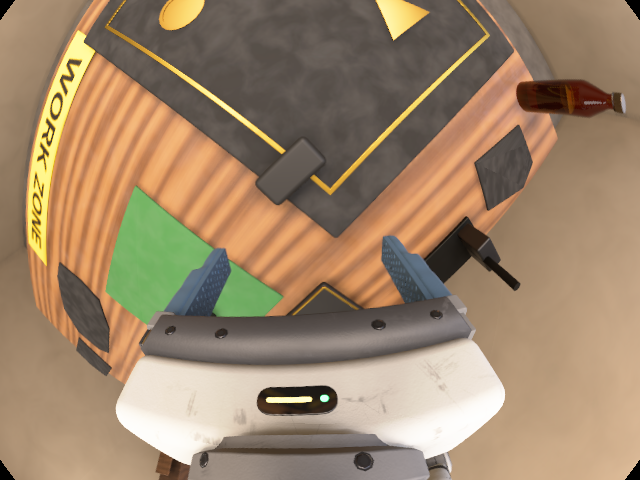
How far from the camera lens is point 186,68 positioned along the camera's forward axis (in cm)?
24.9

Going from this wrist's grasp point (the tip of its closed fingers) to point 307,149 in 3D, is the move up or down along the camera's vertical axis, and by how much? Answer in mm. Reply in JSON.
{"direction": "up", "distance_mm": 130}

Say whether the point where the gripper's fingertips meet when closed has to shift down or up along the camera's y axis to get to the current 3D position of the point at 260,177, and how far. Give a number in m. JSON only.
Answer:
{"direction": "up", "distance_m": 0.098}

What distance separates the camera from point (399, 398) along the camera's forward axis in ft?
0.144

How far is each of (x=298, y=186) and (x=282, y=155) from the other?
0.049m

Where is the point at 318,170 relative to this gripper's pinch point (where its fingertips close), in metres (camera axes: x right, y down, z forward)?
(0.009, -0.107, 0.153)

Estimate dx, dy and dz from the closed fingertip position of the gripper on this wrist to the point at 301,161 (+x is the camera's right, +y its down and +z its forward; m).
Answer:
(-0.014, -0.116, 0.139)

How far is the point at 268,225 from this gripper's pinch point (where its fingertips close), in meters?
0.235

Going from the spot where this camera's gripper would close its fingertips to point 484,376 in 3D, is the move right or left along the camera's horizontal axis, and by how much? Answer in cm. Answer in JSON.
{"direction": "right", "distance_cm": 5.4}

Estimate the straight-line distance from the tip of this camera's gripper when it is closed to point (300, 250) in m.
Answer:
0.245

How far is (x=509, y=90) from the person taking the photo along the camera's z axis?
0.288m

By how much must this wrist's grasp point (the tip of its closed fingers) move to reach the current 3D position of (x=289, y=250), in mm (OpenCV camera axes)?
(-42, 8, 242)

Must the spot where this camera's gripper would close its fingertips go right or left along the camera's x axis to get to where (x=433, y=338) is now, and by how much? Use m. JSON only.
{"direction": "right", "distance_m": 0.045}

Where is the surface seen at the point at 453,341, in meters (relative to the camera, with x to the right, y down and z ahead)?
(0.040, 0.030, 0.058)

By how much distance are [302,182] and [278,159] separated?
0.152ft

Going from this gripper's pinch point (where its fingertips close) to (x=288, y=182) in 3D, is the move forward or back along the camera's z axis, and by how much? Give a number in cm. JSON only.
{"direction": "forward", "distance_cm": 15.2}

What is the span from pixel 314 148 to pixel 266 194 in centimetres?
9.4

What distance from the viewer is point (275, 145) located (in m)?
0.315

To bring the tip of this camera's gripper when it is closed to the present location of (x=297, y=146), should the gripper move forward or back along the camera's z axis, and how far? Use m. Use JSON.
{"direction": "forward", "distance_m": 0.130}

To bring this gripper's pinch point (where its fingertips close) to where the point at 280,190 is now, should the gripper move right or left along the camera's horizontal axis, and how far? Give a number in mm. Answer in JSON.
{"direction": "left", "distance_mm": 44}
